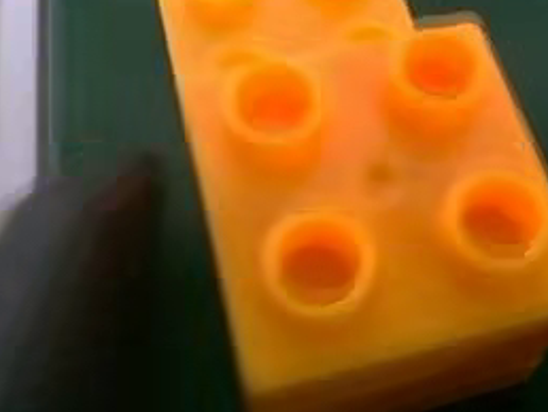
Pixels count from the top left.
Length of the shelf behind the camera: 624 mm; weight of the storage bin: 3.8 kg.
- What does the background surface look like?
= It is a plain, dark green surface.
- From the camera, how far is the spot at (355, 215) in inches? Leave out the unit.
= 3.3
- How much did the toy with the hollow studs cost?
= Can't tell from the photo.
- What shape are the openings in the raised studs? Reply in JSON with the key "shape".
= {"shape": "round"}
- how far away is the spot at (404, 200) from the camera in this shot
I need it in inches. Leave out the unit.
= 3.4
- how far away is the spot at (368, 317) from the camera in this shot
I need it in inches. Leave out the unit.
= 3.2
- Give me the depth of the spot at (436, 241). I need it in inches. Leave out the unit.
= 3.3
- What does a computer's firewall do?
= It filters network traffic to block unwanted connections.
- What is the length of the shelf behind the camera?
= The shelf behind the camera is 624 mm long.
